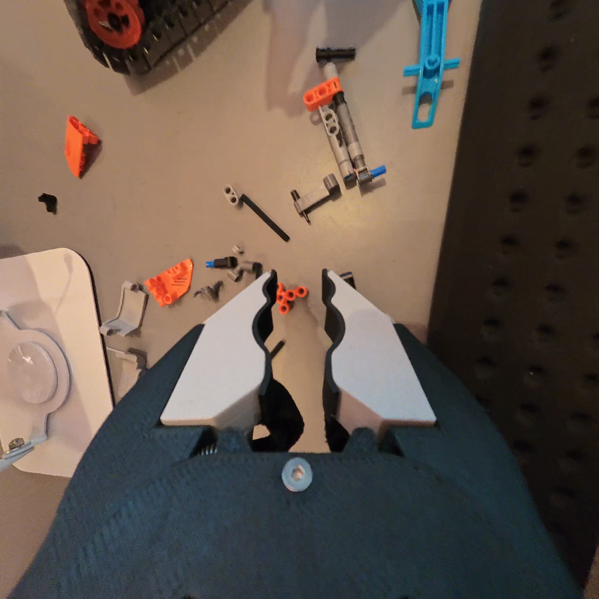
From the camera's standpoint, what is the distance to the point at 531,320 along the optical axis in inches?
5.14

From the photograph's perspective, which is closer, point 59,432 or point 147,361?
point 147,361

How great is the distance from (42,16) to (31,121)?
0.08 meters

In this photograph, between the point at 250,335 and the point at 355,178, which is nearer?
the point at 250,335

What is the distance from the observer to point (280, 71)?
16.9 centimetres

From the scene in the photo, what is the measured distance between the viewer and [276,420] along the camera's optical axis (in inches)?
3.28

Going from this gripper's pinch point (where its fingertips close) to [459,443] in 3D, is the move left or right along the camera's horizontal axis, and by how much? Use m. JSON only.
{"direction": "right", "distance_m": 0.037}

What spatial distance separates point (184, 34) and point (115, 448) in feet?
0.84

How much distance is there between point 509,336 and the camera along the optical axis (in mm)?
134

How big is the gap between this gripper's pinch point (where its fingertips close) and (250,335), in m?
0.07

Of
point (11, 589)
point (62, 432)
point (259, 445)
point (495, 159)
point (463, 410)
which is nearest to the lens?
point (463, 410)

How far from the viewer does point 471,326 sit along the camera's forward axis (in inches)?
5.46

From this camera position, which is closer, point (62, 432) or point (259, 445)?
point (259, 445)

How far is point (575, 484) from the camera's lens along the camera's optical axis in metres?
0.13

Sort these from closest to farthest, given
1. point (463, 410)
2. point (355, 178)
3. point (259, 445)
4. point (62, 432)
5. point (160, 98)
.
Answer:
point (463, 410)
point (259, 445)
point (355, 178)
point (160, 98)
point (62, 432)

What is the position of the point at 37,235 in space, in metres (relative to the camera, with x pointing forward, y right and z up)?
(0.238, -0.248, 0.061)

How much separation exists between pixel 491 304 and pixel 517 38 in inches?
5.09

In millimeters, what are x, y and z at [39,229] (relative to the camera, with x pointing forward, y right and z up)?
(237, -245, 66)

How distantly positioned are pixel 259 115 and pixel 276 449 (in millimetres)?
202

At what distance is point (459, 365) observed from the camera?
0.14 metres

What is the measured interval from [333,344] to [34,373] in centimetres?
31.5

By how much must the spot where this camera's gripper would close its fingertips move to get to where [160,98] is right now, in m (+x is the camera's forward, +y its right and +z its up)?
(0.041, -0.107, 0.139)

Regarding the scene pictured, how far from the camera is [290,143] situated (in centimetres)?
17.2

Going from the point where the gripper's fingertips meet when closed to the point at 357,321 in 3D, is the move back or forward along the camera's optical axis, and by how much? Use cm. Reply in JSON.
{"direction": "back", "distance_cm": 5.7}

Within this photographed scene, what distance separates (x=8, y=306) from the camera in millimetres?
253

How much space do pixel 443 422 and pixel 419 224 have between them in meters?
0.13

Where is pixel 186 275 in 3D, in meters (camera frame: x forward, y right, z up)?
(0.201, -0.090, 0.020)
